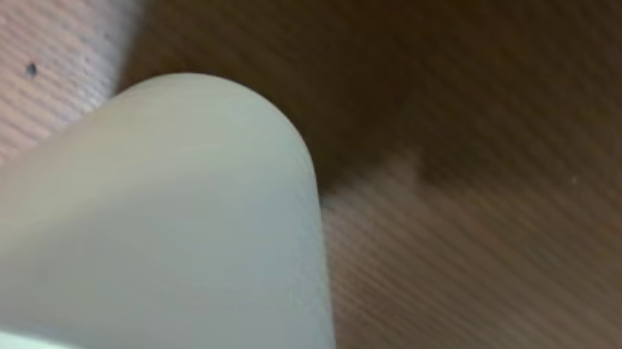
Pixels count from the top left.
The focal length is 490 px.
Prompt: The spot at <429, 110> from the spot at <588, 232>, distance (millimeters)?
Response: about 57 millimeters

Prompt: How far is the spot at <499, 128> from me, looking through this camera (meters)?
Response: about 0.116 meters

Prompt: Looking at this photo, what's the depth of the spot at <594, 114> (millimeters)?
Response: about 113 millimeters

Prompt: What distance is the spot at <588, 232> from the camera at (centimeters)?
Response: about 13.0 centimeters

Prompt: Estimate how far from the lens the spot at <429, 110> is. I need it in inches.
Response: about 4.5 inches

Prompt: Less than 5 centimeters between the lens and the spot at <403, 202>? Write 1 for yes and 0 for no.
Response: 0

